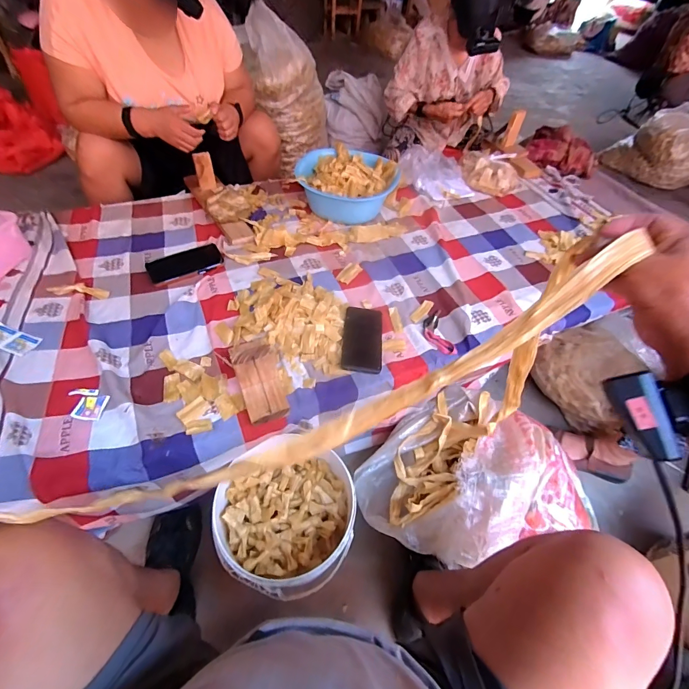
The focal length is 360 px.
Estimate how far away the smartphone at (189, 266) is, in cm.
85.1
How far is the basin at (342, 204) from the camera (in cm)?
102.8
